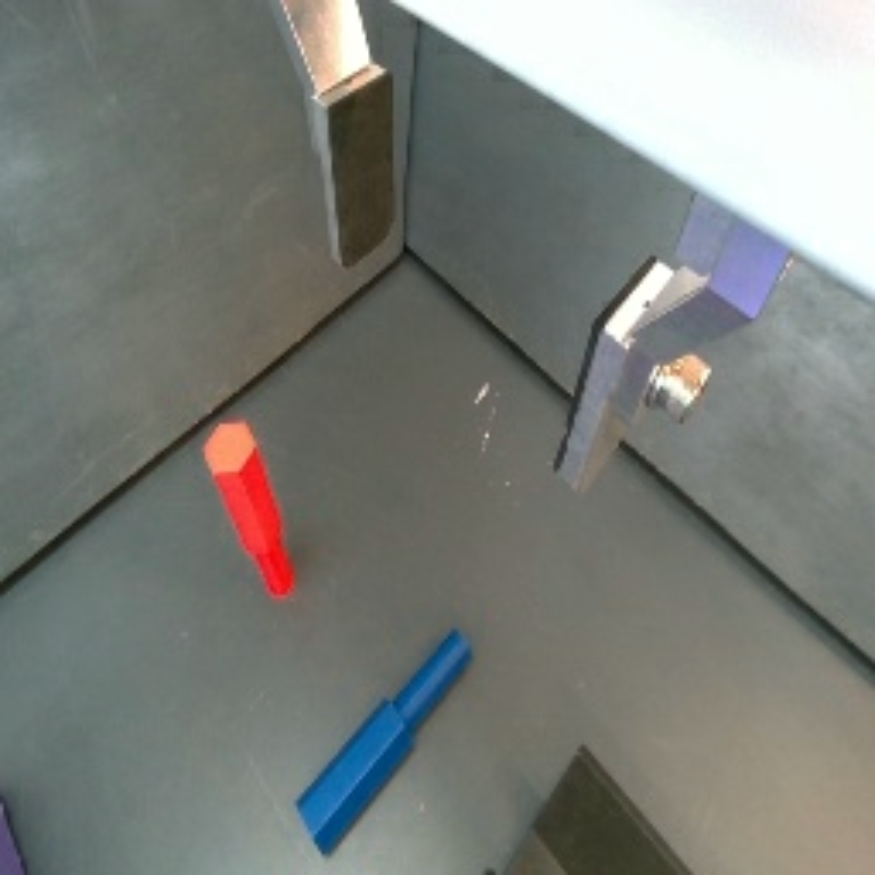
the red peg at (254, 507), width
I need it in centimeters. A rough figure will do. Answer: Around 2 cm
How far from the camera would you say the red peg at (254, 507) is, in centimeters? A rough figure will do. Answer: Around 24 cm
